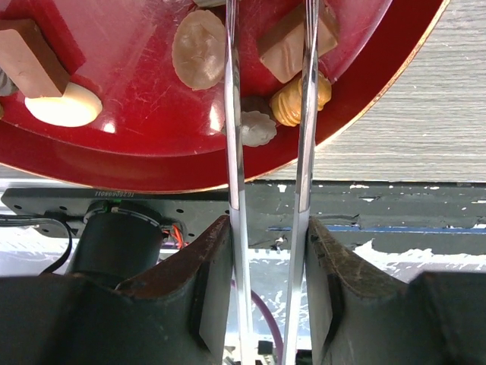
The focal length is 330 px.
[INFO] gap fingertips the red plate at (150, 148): 115 millimeters
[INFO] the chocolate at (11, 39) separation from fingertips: 139 millimeters
